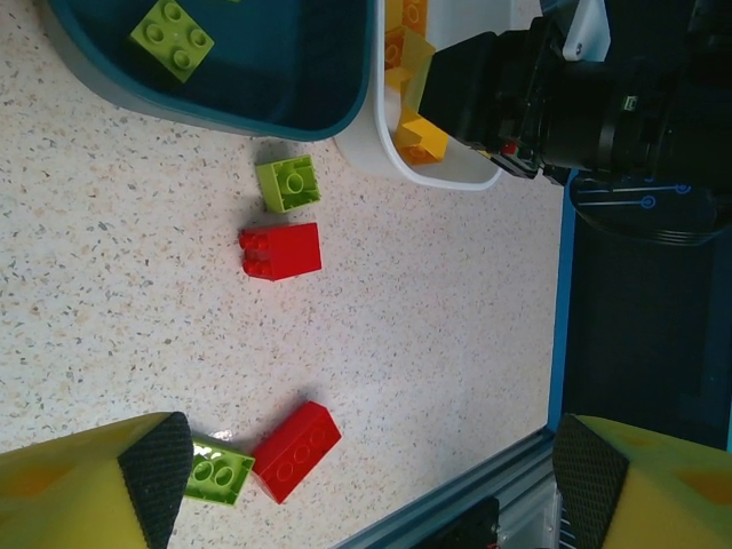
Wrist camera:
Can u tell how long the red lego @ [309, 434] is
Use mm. Around 63mm long.
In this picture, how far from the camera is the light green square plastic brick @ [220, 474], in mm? Around 284mm.
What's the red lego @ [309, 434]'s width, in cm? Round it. Close to 4cm.
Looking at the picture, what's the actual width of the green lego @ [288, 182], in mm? Probably around 36mm.
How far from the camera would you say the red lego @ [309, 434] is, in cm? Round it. About 31cm from the camera.
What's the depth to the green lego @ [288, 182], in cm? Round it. The camera is 30cm from the green lego @ [288, 182].
